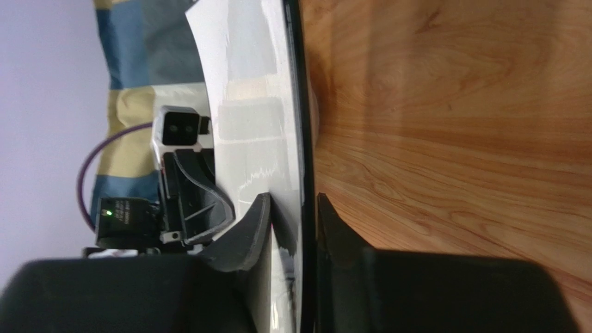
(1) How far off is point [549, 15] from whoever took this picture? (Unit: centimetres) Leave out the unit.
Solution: 13.6
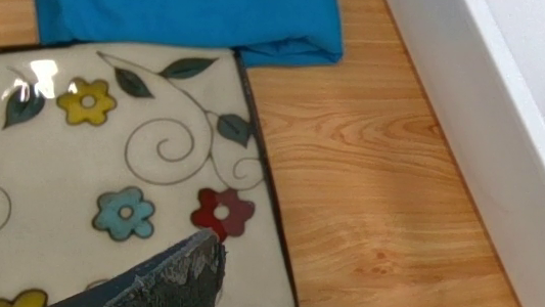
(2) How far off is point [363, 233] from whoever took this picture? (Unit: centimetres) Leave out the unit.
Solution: 45.9
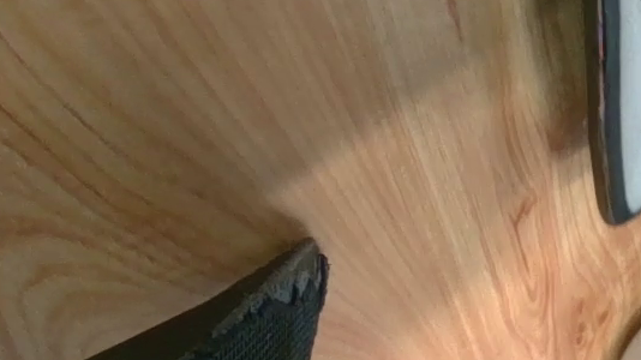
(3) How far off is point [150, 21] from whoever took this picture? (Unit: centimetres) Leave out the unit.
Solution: 11.8
